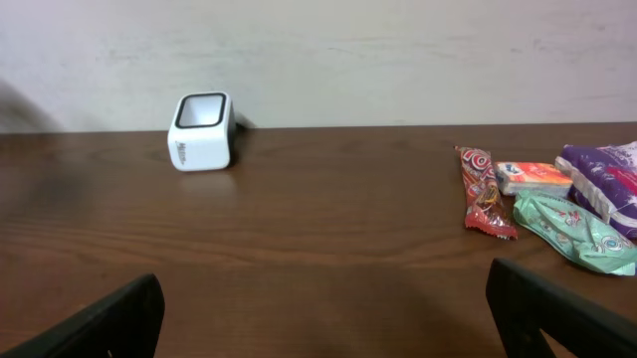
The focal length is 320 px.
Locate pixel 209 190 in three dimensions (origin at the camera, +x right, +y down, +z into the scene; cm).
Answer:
(-14.6, 1.8, 44.6)

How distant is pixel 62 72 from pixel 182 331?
58.8 cm

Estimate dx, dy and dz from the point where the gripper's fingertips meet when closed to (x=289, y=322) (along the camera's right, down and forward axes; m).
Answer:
(-0.022, 0.086, 0.173)

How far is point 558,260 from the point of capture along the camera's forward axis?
30.9 centimetres

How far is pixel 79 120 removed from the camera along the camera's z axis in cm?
64.5

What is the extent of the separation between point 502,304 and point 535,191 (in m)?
0.323

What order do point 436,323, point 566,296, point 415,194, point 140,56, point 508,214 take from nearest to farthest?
point 566,296 → point 436,323 → point 508,214 → point 415,194 → point 140,56

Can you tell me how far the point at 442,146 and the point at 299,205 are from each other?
269 mm

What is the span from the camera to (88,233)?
14.97 inches

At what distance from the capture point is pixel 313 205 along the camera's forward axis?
1.329 ft

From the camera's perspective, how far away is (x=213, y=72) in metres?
0.575

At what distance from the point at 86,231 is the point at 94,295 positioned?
115mm

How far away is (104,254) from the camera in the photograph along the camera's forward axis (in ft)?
1.144

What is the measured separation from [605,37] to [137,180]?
2.478 ft

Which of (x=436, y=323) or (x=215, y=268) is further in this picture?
(x=215, y=268)

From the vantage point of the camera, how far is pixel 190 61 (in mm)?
568

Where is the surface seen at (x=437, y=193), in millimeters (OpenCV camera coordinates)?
(157, 21, 415)

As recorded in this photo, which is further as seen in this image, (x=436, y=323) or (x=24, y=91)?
(x=24, y=91)

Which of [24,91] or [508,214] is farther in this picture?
[24,91]

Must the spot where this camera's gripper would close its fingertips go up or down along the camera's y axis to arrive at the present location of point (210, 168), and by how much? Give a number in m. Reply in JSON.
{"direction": "up", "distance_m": 0.048}

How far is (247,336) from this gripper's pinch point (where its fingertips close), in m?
0.197

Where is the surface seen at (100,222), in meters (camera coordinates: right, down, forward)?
(-0.266, 0.055, 0.396)

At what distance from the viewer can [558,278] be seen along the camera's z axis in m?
0.291

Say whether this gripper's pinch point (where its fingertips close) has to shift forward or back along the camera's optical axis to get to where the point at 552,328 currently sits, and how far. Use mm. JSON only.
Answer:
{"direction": "back", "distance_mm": 26}

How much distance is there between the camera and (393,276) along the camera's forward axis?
0.993 ft

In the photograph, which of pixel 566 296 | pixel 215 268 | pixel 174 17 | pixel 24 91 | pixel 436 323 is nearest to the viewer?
pixel 566 296

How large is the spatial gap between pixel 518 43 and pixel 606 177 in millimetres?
282
